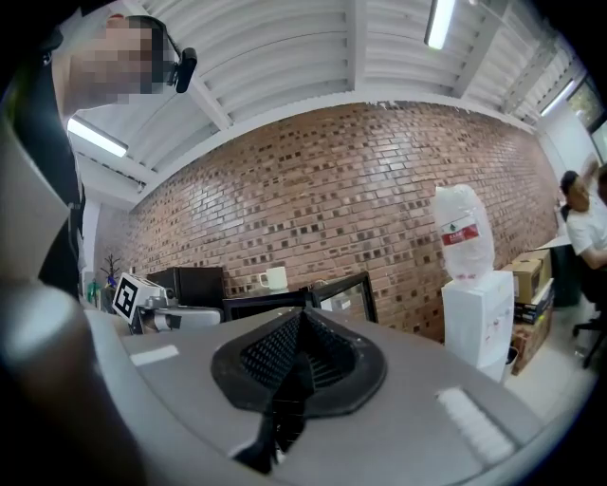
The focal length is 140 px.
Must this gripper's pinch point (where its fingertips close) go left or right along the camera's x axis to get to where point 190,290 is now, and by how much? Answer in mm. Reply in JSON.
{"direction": "left", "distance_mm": 630}

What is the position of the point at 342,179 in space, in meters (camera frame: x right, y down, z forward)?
(0.262, -0.402, 0.909)

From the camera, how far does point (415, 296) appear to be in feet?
2.33

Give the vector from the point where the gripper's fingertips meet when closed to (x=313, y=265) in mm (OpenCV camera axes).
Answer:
(65, 103, 755)

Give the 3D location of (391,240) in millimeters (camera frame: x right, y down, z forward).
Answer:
(530, 7, 795)

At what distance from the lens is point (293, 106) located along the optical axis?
43.95 inches

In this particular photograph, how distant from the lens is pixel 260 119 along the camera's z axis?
3.826 ft

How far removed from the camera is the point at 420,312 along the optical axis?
2.254ft

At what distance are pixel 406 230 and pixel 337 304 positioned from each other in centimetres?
66.2

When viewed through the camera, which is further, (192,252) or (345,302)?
(192,252)

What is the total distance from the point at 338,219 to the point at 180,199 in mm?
1567

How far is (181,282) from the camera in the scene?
2.030 ft

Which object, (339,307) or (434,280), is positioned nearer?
(339,307)

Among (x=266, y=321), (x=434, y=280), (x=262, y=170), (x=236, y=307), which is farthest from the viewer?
(x=262, y=170)

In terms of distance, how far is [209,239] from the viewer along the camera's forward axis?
3.417 ft

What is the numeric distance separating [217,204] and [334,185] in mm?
940

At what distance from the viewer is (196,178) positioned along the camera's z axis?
1196mm

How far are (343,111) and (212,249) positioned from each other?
1624mm

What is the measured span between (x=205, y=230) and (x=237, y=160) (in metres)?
0.67

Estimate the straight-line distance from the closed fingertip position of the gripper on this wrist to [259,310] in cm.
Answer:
47.9

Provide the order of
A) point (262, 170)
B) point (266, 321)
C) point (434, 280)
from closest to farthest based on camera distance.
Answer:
1. point (266, 321)
2. point (434, 280)
3. point (262, 170)

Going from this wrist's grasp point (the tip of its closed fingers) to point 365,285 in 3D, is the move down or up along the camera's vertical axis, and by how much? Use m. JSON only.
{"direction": "down", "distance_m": 0.158}

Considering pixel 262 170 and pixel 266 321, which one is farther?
pixel 262 170

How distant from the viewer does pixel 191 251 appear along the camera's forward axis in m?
1.07

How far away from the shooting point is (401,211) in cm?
80.6

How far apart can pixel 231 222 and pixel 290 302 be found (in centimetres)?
82.4

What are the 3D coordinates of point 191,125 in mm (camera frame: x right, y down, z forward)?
(-1358, -1371, 1181)
